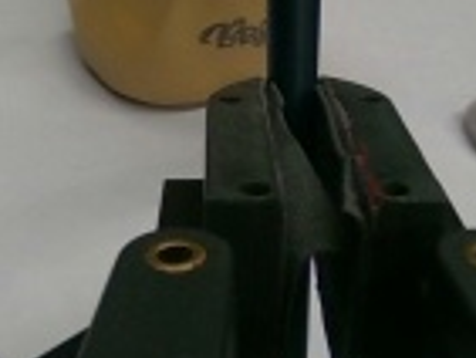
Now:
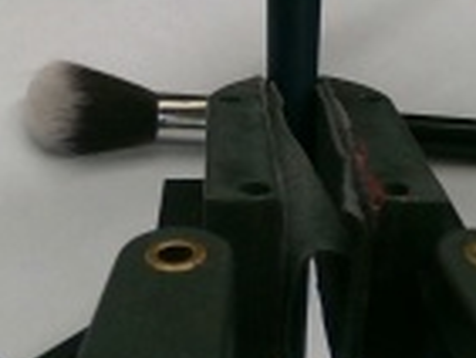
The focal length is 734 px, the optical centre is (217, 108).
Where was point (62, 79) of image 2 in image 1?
out of view
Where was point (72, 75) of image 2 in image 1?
out of view
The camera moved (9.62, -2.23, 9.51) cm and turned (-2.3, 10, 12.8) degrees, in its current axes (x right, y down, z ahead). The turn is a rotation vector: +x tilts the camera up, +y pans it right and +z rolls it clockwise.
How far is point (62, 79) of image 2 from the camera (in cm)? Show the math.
Match in image 1: out of view, so can't triangulate
Estimated depth ~ 19.4 cm
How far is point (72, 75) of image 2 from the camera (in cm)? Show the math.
Match in image 1: out of view, so can't triangulate
Estimated depth ~ 19.4 cm
